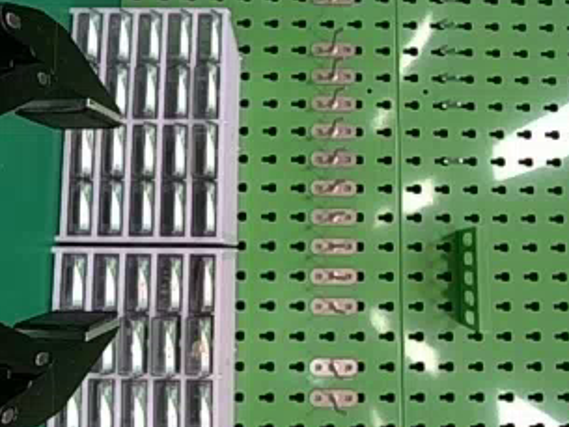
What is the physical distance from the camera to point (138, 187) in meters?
0.54

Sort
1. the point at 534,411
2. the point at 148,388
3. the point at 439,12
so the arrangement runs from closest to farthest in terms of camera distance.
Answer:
the point at 148,388 → the point at 534,411 → the point at 439,12

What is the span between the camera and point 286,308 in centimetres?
65.6

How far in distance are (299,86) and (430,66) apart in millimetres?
230

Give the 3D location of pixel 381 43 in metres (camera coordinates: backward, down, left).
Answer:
(-0.702, -0.296, -0.169)

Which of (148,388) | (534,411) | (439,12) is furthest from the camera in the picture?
(439,12)

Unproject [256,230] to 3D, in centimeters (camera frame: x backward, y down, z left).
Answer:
(-67.1, 2.8, 4.6)

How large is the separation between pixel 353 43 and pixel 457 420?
0.65 meters

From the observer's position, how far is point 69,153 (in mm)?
538

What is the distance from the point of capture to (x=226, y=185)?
1.858ft

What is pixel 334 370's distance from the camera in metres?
0.64

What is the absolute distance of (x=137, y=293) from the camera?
1.684 feet

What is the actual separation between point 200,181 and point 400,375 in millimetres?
439

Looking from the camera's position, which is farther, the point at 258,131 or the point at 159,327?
the point at 258,131

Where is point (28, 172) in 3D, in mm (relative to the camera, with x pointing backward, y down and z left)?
(-479, -48, 301)

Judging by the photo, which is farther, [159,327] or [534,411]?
[534,411]

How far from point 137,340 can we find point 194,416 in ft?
0.39

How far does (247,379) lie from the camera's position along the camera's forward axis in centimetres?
64.6

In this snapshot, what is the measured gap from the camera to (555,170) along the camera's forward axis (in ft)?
2.20

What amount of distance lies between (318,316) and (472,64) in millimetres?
509

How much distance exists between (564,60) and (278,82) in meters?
0.50

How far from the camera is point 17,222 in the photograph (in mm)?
460
